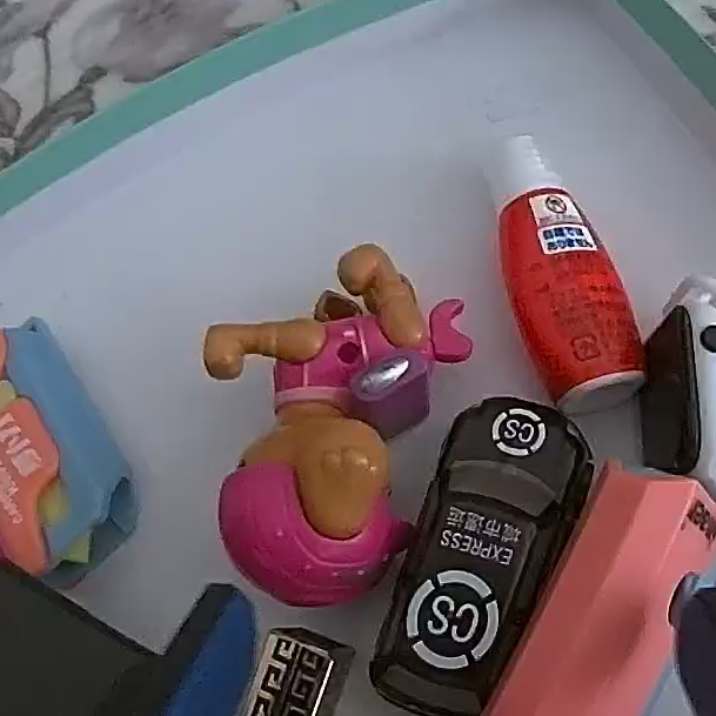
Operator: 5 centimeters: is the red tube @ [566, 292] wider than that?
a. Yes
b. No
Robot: b
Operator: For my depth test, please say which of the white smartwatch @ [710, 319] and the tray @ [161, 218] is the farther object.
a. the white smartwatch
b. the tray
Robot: b
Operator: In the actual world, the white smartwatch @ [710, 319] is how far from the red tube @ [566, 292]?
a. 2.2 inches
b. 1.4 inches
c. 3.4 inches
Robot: b
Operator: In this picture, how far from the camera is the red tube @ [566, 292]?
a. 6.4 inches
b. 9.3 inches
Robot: a
